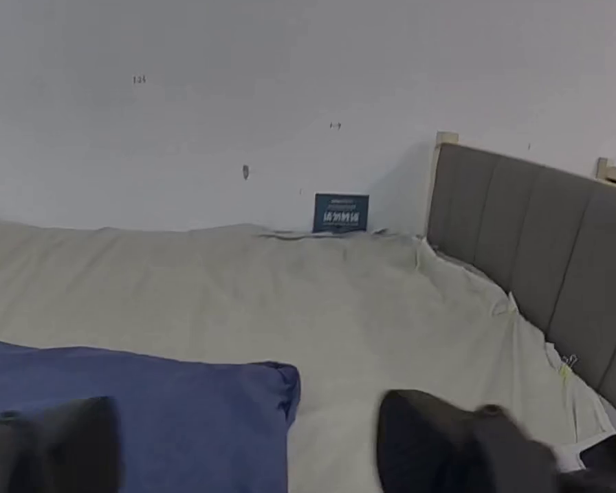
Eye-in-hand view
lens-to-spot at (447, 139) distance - 45.1 inches
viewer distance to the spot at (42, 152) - 41.9 inches
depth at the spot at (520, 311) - 27.8 inches
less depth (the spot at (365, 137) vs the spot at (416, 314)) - the spot at (416, 314)
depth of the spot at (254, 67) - 42.7 inches
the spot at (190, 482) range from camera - 13.8 inches
